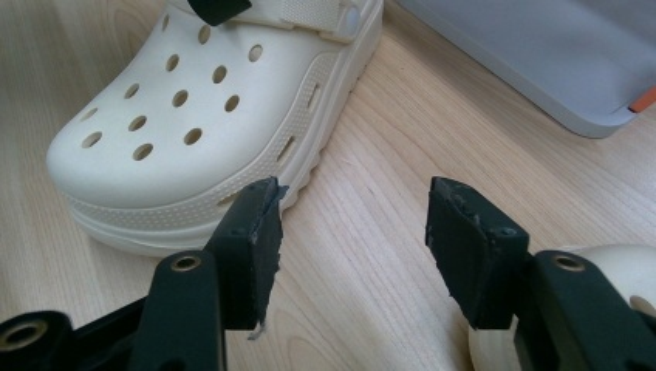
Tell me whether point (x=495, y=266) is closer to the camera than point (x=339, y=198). Yes
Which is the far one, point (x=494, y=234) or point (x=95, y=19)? point (x=95, y=19)
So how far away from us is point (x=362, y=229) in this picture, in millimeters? 193
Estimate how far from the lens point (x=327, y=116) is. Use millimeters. 203
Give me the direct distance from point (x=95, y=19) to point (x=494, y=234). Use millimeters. 367
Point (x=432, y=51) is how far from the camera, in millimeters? 266
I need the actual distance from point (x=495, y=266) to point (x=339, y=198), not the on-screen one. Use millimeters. 135
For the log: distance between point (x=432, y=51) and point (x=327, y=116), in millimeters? 123
